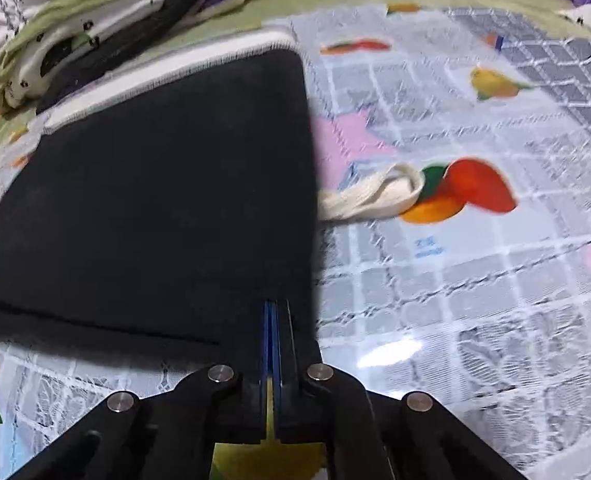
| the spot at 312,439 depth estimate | 6.6 cm |
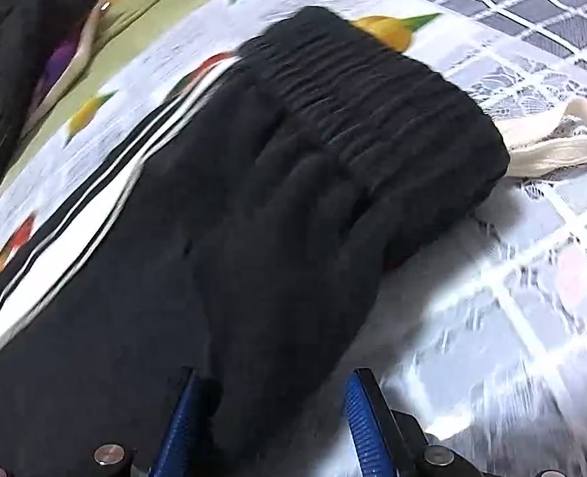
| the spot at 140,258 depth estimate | 18.4 cm |
